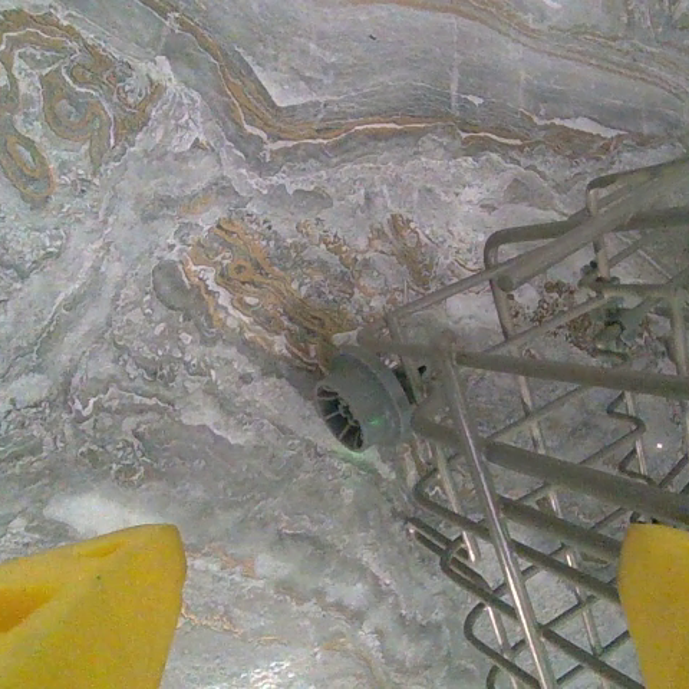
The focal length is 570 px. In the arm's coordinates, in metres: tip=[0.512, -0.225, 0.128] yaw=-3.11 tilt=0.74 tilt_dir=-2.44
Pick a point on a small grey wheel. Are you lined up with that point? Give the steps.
Small grey wheel: at (365, 402)
Going straight down, the gripper lands at: (209, 451)
Error right in the picture ~ 0.037 m
Error up in the picture ~ 0.016 m
Picture right, in the arm's axes = (cos(yaw), sin(yaw)) = (cos(-3.11), sin(-3.11)) = (-1.000, -0.032)
Picture up, in the arm's axes = (-sin(yaw), cos(yaw)) = (0.032, -1.000)
Move = error right * picture right + error up * picture up = 0.037 * (-1.000, -0.032) + 0.016 * (0.032, -1.000) = (-0.036, -0.017) m
Target = tip + move = (0.512, -0.225) + (-0.036, -0.017) = (0.476, -0.242) m
Distance to move = sqrt((-0.036)**2 + (-0.017)**2) = 0.040 m
Lined up (within 0.02 m)? 0.040 >= 0.02, so no
